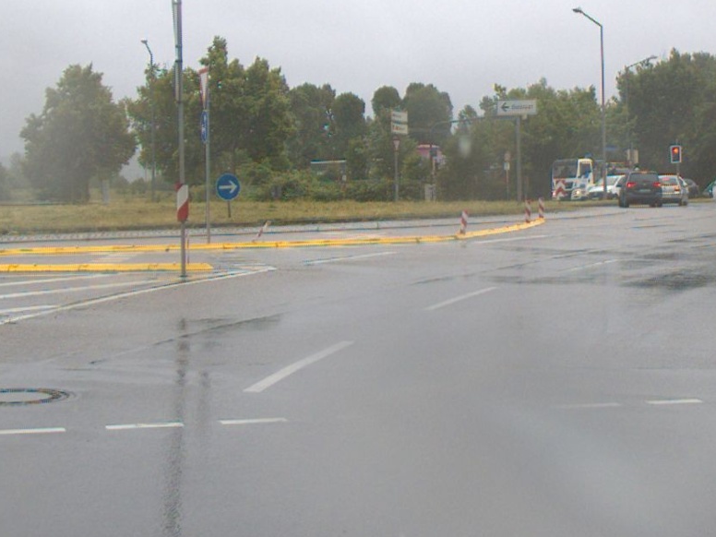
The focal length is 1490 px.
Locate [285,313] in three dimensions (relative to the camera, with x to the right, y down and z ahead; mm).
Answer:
(-1008, 588, 20979)

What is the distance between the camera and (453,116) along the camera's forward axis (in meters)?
45.2

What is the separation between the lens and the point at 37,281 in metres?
20.1

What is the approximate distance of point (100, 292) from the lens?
1835cm

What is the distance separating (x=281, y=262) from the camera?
2315cm

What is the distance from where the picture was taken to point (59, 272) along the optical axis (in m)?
21.9

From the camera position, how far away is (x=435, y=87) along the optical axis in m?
45.5

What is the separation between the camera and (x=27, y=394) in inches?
400

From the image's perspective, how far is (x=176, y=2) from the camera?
2075 cm

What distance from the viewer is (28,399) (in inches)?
392

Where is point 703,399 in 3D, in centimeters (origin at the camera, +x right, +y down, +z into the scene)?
(236, 85, 1011)
